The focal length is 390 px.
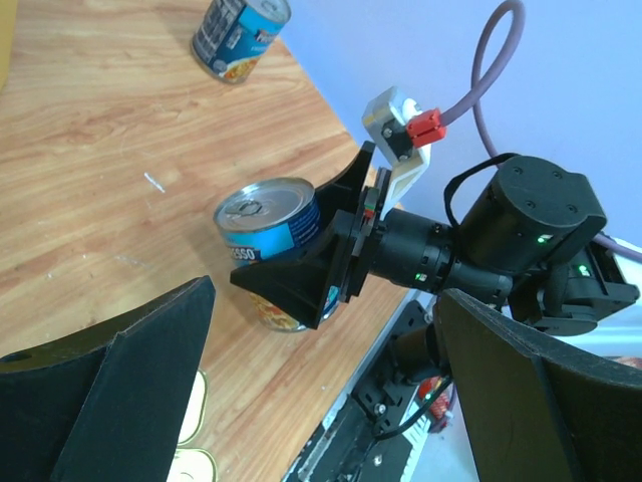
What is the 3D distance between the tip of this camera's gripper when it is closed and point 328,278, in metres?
0.112

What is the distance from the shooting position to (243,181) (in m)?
0.470

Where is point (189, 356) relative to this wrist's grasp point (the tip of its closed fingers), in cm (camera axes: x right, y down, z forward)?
(-4.4, 1.8, -2.2)

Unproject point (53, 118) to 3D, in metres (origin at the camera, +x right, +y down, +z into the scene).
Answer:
(-0.248, -0.114, 0.351)

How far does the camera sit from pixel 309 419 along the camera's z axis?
39.1cm

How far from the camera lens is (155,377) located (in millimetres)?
104

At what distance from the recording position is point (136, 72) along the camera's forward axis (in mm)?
435

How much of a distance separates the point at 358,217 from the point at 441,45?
497mm

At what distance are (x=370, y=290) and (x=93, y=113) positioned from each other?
37.9 centimetres

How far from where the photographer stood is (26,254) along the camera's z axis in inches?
11.58

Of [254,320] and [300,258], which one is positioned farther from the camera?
[254,320]

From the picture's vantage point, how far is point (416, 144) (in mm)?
237

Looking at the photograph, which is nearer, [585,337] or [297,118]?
[585,337]

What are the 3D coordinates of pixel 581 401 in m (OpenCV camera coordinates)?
(0.043, 0.027, 0.066)

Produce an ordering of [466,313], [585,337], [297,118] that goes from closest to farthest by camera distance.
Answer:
1. [466,313]
2. [585,337]
3. [297,118]

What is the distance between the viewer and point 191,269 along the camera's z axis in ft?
1.237

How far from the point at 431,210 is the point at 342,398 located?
0.426m

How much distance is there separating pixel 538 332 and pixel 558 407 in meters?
0.029

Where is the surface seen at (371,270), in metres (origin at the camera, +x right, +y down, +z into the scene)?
(0.034, 0.020, 0.298)

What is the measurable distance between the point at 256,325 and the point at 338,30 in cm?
54.2

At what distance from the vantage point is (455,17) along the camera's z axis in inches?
23.09

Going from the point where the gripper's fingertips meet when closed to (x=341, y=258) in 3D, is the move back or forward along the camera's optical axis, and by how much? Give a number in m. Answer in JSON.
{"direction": "forward", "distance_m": 0.099}

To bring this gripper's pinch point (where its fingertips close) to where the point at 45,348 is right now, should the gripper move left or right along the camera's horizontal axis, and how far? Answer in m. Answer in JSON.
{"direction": "left", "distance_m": 0.058}

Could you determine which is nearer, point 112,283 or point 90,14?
point 112,283

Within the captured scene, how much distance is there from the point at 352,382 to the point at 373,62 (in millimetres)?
525

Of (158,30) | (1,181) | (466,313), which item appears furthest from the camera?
(158,30)

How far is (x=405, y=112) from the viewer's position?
0.794 feet
